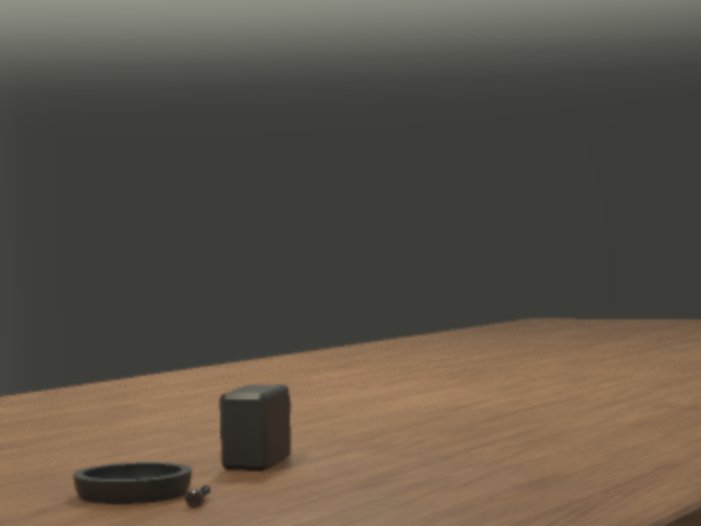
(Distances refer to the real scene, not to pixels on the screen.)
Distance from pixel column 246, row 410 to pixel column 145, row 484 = 92 millimeters
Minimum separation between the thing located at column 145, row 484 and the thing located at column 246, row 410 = 43 millimeters
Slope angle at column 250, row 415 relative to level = 90 degrees
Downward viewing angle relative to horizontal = 1 degree
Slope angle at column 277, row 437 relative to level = 90 degrees
